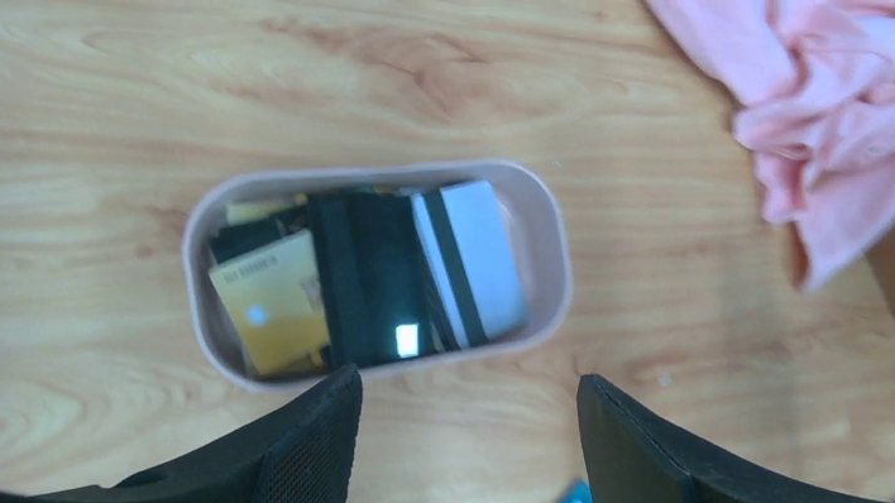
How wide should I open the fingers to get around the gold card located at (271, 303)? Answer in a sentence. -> The physical width of the gold card located at (271, 303) comes out to 0.042 metres.
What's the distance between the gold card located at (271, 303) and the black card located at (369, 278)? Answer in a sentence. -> The direct distance between the gold card located at (271, 303) and the black card located at (369, 278) works out to 0.049 metres.
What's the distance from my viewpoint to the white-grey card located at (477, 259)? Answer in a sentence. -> From the lens, the white-grey card located at (477, 259) is about 0.308 metres away.
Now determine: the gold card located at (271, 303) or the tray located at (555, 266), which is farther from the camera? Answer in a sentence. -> When the gold card located at (271, 303) and the tray located at (555, 266) are compared by camera distance, the farther is the tray.
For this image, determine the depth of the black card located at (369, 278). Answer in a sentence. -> The black card located at (369, 278) lies at roughly 0.272 metres from the camera.
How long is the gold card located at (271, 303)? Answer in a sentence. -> The maximum extent of the gold card located at (271, 303) is roughly 0.063 metres.
